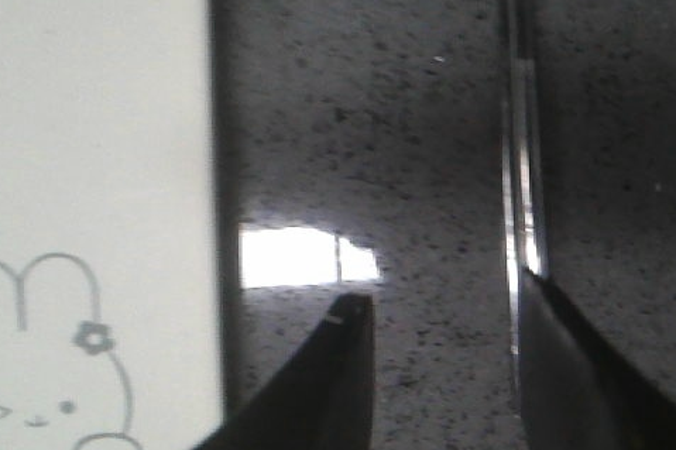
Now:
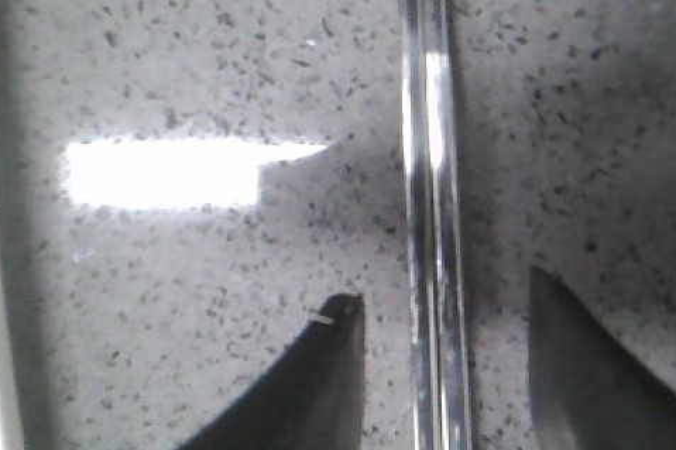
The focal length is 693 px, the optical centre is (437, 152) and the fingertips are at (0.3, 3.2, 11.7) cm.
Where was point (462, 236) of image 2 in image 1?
[540, 187]
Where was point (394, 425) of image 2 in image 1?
[493, 328]
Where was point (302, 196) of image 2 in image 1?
[428, 164]
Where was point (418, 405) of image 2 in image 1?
[510, 312]
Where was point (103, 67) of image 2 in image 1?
[294, 81]
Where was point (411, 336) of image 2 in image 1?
[505, 261]
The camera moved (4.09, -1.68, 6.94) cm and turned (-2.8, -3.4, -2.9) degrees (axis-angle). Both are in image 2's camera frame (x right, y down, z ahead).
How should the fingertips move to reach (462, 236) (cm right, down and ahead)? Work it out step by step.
Match in image 1: (540, 187)
Lens distortion: small
With the camera's turn undone = (540, 187) rotated by (2.8, 3.4, 2.9) degrees = (581, 160)
Disparity in x = 581 − 462 = 119 px
Pixels from centre = 581 − 437 = 144 px
Depth = (focal length × move right − pixels from centre × move ahead) / disparity = (693 × 4.09 − 144 × 6.94) / 119 = (2834.37 − 999.36) / 119 = 1835.01 / 119 = 15.4 cm
Right of the camera = (x − centre x) × depth / focal length = (462 − 437) × 15.4 / 693 = 0.6 cm
Down from the camera = (y − centre y) × depth / focal length = (236 − 152) × 15.4 / 693 = 1.9 cm
Offset = (right, down, depth) − fingertips = (0.6, 1.9, 15.4) − (0.3, 3.2, 11.7) = (0.3, -1.3, 3.7) cm
If I closed now, would that point be between the fingertips? no
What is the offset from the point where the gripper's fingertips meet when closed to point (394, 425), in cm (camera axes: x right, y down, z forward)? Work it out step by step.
Match in image 1: (493, 328)
Lens distortion: small
With the camera's turn undone = (493, 328) rotated by (2.8, 3.4, 2.9) degrees = (526, 297)
Disparity in x = 526 − 394 = 132 px
Pixels from centre = 526 − 437 = 89 px
Depth = (focal length × move right − pixels from centre × move ahead) / disparity = (693 × 4.09 − 89 × 6.94) / 132 = (2834.37 − 617.66) / 132 = 2216.71 / 132 = 16.8 cm
Right of the camera = (x − centre x) × depth / focal length = (394 − 437) × 16.8 / 693 = -1.0 cm
Down from the camera = (y − centre y) × depth / focal length = (425 − 152) × 16.8 / 693 = 6.6 cm
Offset = (right, down, depth) − fingertips = (-1.0, 6.6, 16.8) − (0.3, 3.2, 11.7) = (-1.3, 3.4, 5.1) cm
If I closed now, would that point be between the fingertips? no
